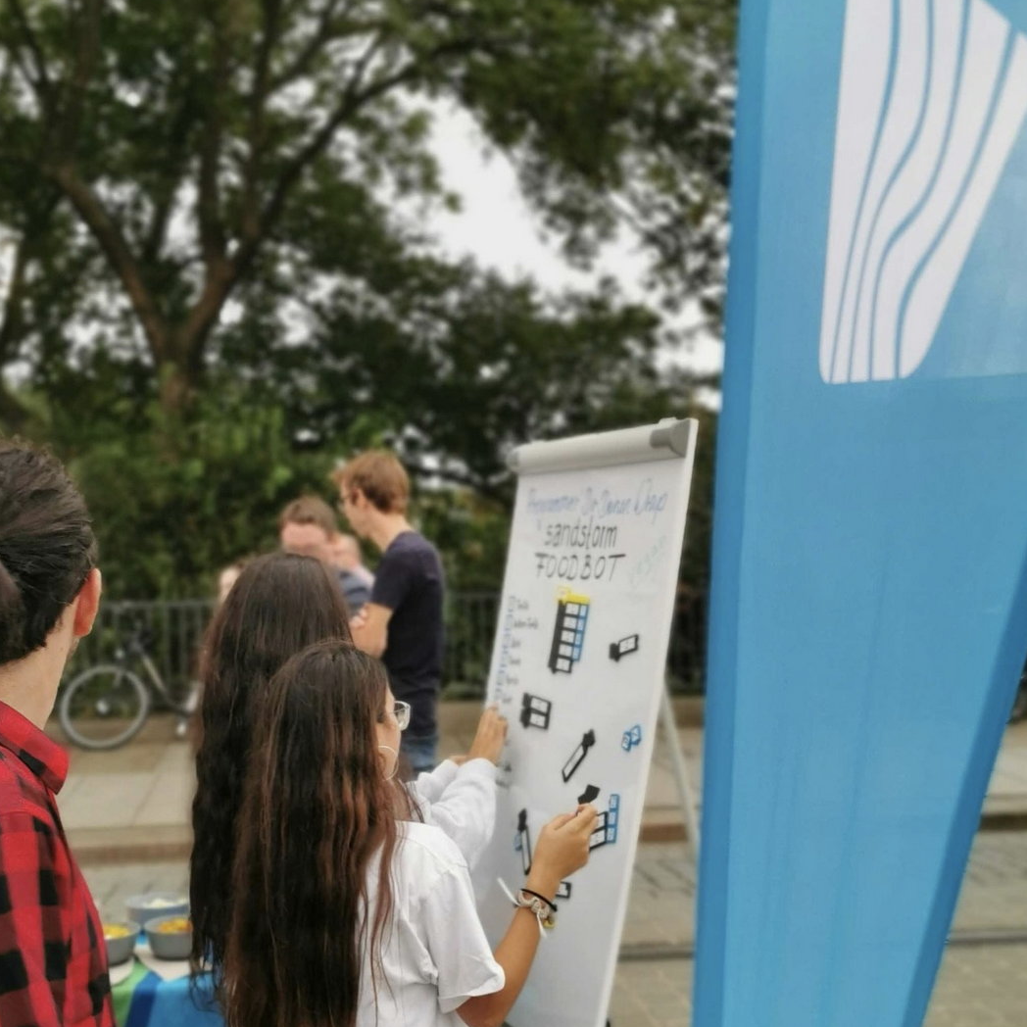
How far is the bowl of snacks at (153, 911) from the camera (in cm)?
384.0
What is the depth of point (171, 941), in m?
3.406
